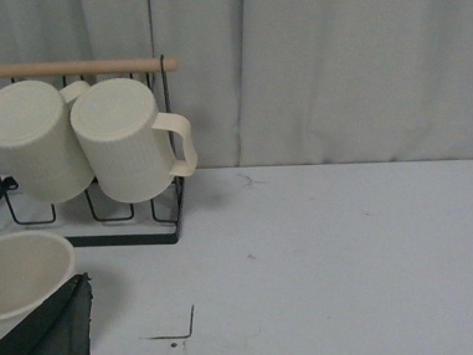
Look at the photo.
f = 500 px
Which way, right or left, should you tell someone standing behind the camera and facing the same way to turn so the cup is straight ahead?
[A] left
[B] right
A

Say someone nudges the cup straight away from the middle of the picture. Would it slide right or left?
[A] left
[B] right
A

